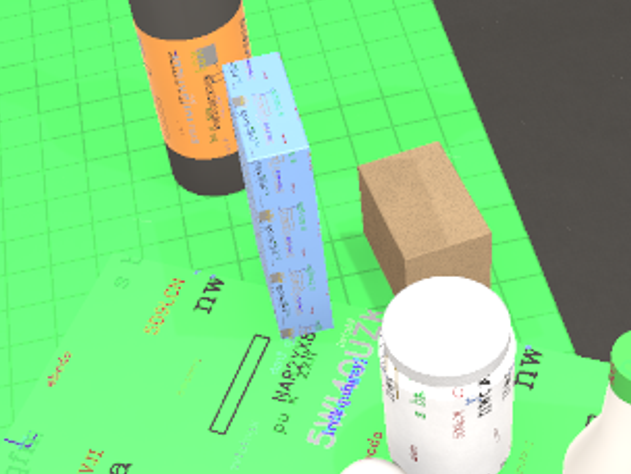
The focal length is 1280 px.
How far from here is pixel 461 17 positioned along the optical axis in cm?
223.1

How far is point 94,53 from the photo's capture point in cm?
110.1

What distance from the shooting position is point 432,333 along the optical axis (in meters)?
0.71

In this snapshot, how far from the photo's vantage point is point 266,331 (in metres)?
0.88

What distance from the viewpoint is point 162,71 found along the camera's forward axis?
88.8 cm

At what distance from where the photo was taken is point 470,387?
0.70m

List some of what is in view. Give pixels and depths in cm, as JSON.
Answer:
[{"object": "box", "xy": [422, 219], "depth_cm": 84.2}]

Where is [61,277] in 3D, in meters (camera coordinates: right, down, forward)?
(-0.187, 0.030, 0.932)

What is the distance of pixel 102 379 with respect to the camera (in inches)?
34.08

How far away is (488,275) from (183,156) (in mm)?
245

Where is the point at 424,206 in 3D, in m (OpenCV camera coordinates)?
(0.071, -0.019, 0.849)

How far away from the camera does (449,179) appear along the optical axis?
86.3 centimetres
